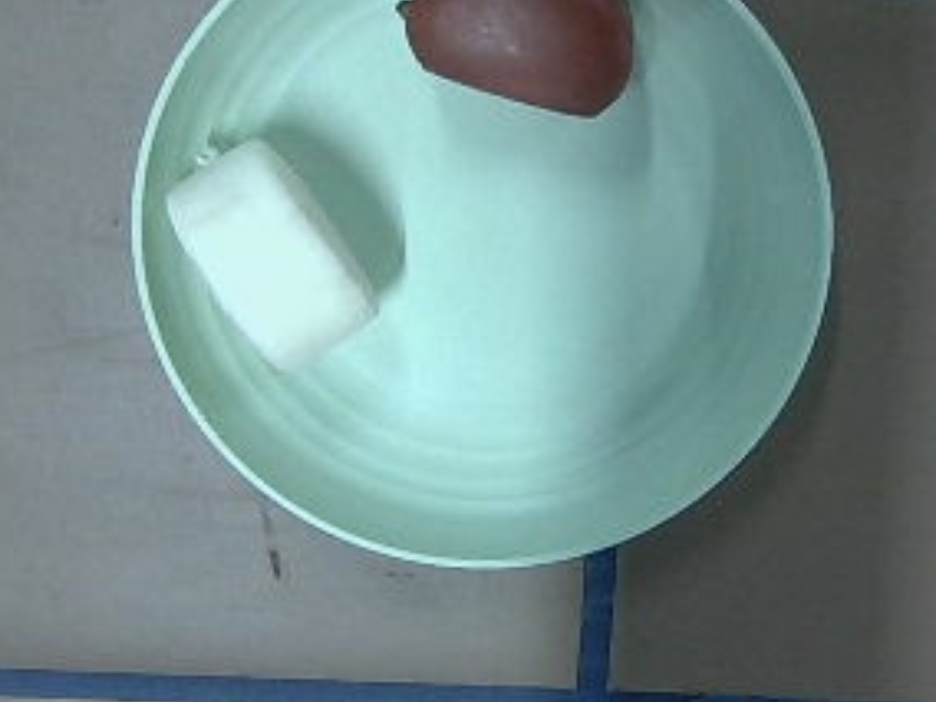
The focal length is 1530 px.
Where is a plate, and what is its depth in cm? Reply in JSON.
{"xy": [604, 285], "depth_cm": 46.4}
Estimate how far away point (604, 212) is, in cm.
46.0
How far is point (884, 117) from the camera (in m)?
0.459
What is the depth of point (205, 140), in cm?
44.3
